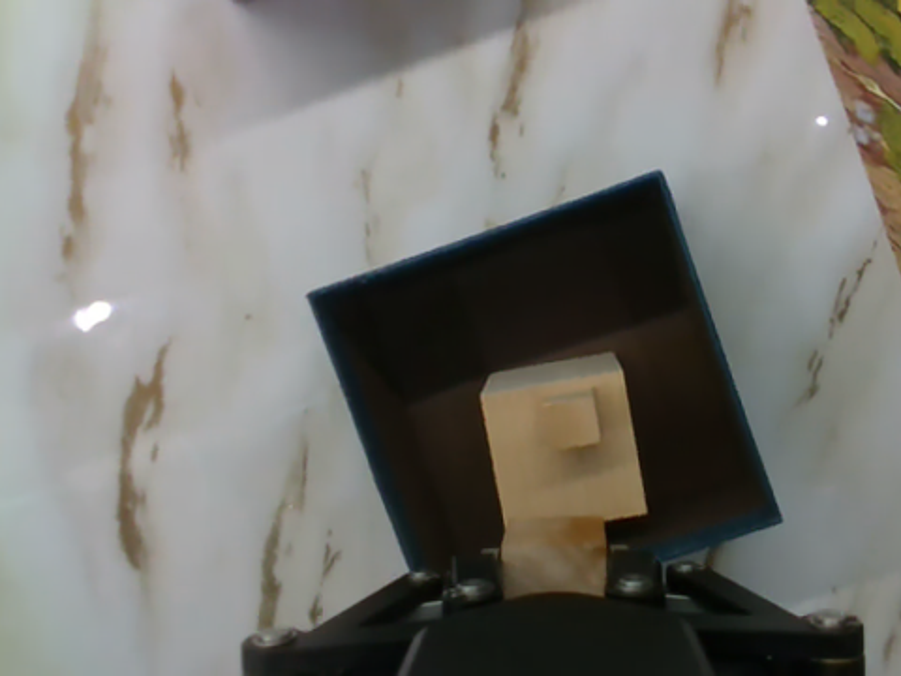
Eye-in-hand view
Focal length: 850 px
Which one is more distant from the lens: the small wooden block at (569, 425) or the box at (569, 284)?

The box is more distant.

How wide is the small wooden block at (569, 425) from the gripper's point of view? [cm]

My estimate is 2.3 centimetres.

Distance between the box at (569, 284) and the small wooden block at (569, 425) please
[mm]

roughly 93 millimetres

